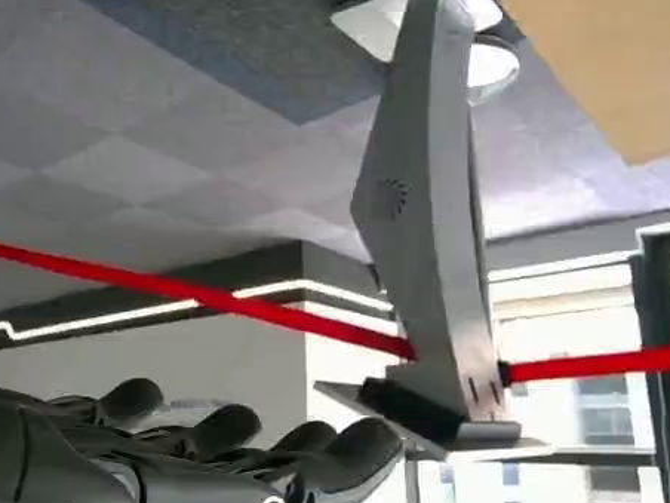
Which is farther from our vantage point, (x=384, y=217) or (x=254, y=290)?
(x=254, y=290)

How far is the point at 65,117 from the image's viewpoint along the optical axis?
2.027 m

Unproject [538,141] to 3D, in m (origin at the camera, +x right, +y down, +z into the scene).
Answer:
(0.696, -0.381, 2.399)

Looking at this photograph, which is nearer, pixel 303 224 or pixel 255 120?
pixel 255 120

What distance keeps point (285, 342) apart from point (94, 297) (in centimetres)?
165.0

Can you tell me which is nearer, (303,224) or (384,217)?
(384,217)

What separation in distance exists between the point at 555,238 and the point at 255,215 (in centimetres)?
154.7

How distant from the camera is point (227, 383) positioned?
3430 mm

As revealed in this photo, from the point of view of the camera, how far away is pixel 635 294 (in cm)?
345.6

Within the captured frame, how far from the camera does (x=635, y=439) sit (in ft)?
11.316

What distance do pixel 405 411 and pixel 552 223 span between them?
231.2cm

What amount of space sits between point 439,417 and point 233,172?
1566 millimetres

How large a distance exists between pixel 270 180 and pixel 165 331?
155.6 centimetres

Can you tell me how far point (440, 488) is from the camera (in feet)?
12.801

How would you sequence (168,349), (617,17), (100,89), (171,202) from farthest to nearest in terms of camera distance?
(168,349) > (171,202) > (100,89) > (617,17)

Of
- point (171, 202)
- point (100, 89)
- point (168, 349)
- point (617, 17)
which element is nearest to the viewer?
point (617, 17)

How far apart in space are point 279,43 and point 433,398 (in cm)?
102.4

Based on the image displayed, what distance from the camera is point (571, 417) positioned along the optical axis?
11.899 ft

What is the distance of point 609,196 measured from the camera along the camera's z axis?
298.5 centimetres

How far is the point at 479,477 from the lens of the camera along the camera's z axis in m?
3.812

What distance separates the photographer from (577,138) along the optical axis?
240.5 centimetres

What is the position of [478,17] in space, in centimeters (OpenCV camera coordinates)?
(34.7, -58.6, 170.4)

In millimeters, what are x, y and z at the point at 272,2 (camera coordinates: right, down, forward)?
(-159, -607, 1582)
